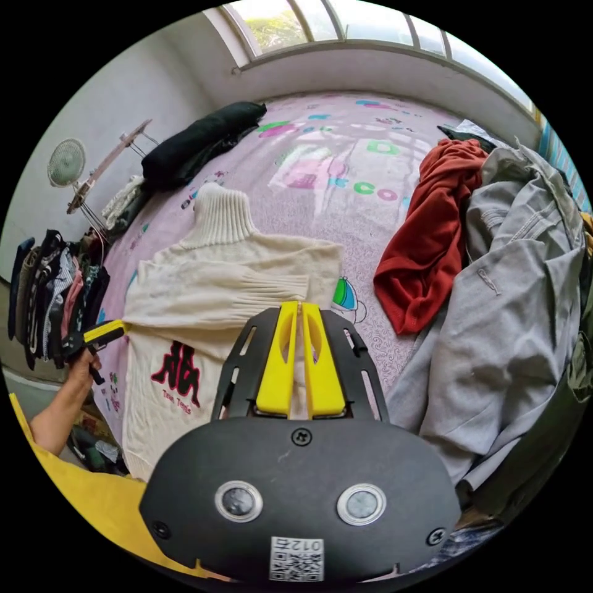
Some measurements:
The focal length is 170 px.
Operator: Which has the lower depth value, the spot at column 382, row 164 or the spot at column 426, row 395?
Robot: Looks like the spot at column 426, row 395.
Operator: When you look at this photo, can you tell me which of the two, the spot at column 276, row 278 or the spot at column 336, row 152, is positioned farther away from the camera that took it?
Robot: The spot at column 336, row 152 is further.
Operator: Of the spot at column 337, row 260 and the spot at column 312, row 172, which sits deeper in the scene?
Robot: The spot at column 312, row 172 is the farther one.
Operator: Compute the depth of the spot at column 176, row 195 in camera coordinates. Use cm.
Robot: Its depth is about 45.5 centimetres.
